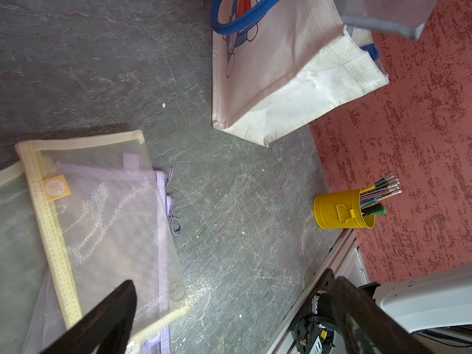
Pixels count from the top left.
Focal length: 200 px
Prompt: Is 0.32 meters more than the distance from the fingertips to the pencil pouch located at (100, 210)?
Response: yes

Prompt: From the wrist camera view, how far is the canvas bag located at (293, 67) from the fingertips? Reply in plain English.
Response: Distance from the fingertips to the canvas bag located at (293, 67): 0.255 meters.

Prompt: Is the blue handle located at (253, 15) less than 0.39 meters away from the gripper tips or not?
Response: yes

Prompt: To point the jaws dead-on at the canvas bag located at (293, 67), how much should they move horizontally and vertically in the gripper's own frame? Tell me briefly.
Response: The gripper should go 0.075 meters right and 0.089 meters up.

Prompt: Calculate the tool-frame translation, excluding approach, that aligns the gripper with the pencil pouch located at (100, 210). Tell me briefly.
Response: Shift 0.162 meters left and 0.055 meters down.

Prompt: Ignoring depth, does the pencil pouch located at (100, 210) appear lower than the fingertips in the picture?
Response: No.

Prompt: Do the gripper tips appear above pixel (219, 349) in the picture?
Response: Yes.

